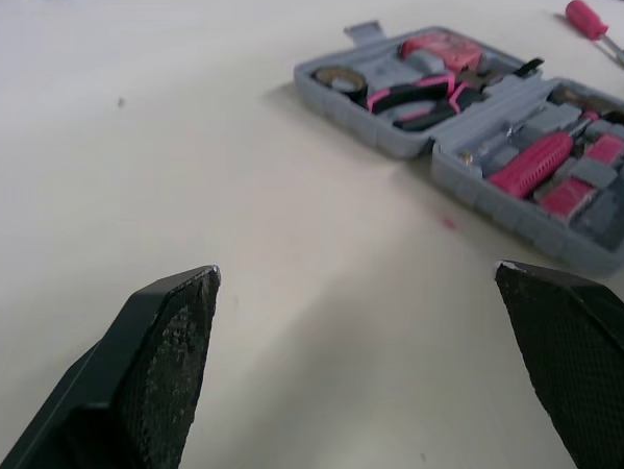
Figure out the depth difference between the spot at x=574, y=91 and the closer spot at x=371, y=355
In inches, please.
6.4 inches more distance.
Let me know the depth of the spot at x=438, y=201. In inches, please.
The spot at x=438, y=201 sits about 8.9 inches away.
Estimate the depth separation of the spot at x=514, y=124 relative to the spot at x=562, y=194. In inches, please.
Around 2.4 inches, I think.
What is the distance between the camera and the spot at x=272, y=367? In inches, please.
Approximately 6.0 inches.
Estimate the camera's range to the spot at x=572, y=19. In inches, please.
Approximately 20.0 inches.
